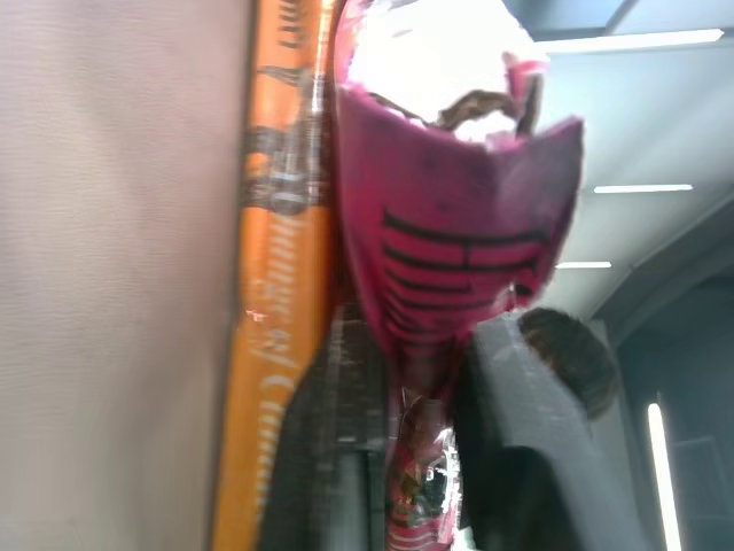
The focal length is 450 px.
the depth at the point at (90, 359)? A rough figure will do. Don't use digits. Eight centimetres
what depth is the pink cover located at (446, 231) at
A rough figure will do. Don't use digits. Six centimetres
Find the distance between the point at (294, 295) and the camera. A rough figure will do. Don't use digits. Nine centimetres
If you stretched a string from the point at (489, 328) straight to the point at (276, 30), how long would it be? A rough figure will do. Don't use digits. Eight centimetres
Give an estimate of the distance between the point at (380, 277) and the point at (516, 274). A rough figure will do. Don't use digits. Two centimetres
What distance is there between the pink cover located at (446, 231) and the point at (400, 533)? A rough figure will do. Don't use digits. Eight centimetres
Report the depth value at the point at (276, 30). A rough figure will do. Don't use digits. Ten centimetres
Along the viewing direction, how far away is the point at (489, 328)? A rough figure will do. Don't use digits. Seven centimetres
